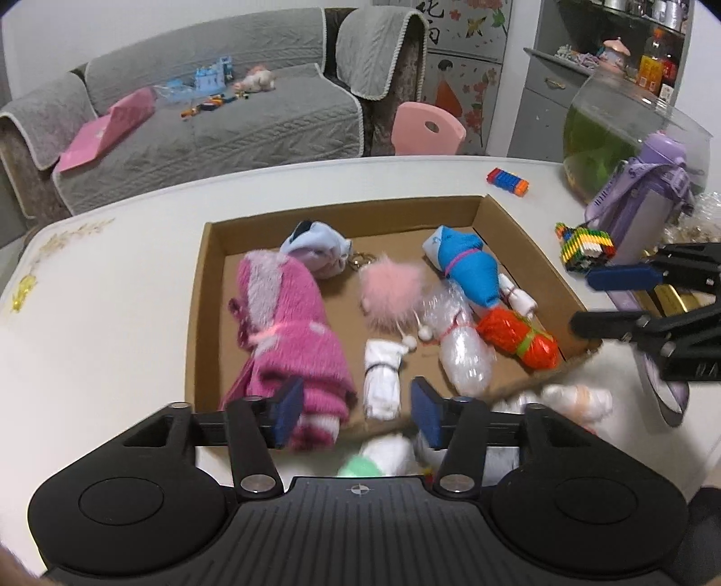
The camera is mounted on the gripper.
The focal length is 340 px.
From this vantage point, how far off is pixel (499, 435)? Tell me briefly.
The camera is 9.1 centimetres from pixel (499, 435).
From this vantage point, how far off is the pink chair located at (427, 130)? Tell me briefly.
The camera is 80.0 centimetres from the pink chair located at (427, 130).
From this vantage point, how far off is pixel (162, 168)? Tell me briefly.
The camera is 91.7 centimetres from pixel (162, 168).
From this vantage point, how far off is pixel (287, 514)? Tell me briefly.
The camera is 4.9 centimetres from pixel (287, 514).
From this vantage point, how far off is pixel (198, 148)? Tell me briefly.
The camera is 91.6 centimetres from pixel (198, 148).
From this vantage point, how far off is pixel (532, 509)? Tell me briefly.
The camera is 4.7 centimetres from pixel (532, 509).
